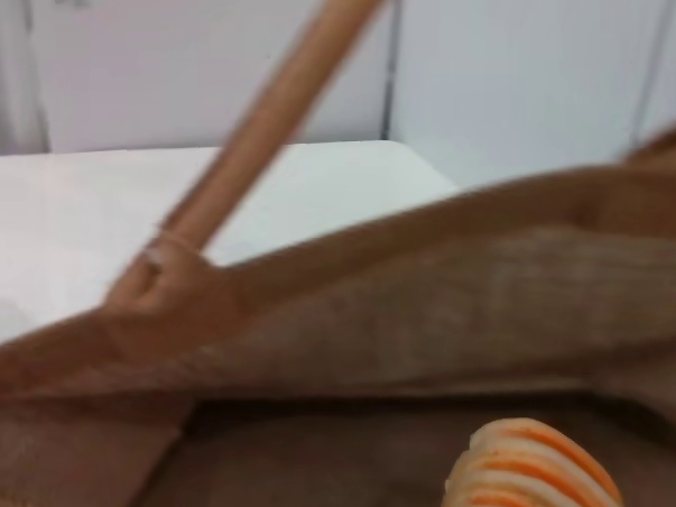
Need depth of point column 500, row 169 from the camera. around 61.5 cm
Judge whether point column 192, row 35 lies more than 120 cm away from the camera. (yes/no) no
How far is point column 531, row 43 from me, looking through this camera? around 55.2 cm
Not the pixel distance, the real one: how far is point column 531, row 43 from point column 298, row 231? around 24.6 cm
